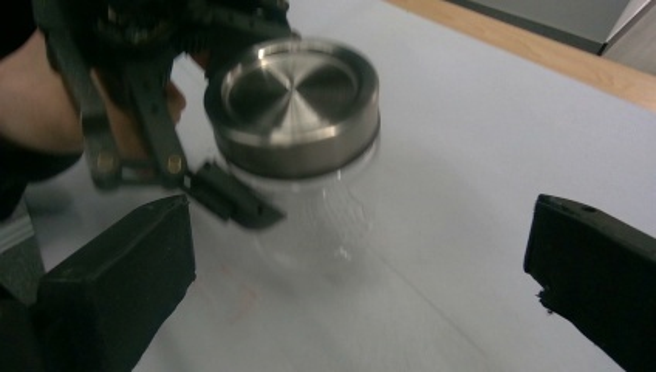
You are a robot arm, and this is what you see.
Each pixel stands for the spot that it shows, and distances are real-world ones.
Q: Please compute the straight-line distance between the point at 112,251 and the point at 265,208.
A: 7.6 cm
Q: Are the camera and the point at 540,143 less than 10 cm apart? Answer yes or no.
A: no
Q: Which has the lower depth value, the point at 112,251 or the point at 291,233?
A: the point at 112,251
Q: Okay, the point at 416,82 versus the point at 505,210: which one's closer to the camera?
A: the point at 505,210
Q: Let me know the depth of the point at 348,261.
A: 24.7 cm
